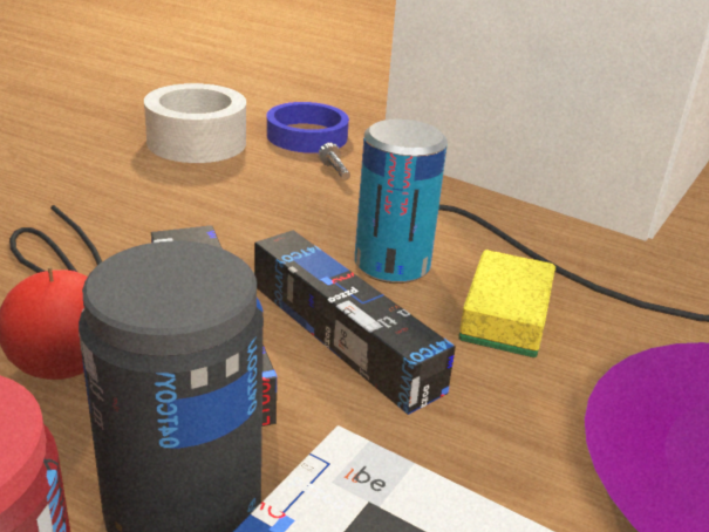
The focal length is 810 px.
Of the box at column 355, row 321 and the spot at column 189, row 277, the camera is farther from the box at column 355, row 321.
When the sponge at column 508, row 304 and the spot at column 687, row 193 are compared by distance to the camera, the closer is the sponge at column 508, row 304.
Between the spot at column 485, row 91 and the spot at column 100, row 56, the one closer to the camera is the spot at column 485, row 91.
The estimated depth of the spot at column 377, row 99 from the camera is 105 cm.
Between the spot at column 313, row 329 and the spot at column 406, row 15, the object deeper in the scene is the spot at column 406, row 15.
